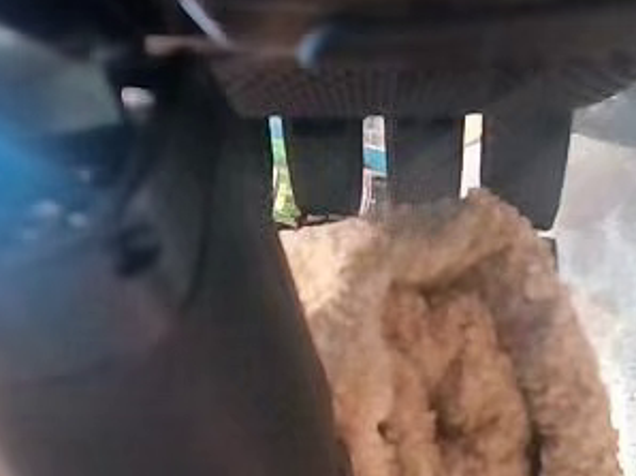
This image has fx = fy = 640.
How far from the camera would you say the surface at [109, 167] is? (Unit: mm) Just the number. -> 55
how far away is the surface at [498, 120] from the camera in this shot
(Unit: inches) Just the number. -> 3.7
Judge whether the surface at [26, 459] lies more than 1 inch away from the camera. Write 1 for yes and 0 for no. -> 1
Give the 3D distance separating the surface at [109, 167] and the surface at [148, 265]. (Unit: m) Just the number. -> 0.009
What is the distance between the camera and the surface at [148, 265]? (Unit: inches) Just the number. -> 2.2
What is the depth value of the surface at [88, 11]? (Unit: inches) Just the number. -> 2.2
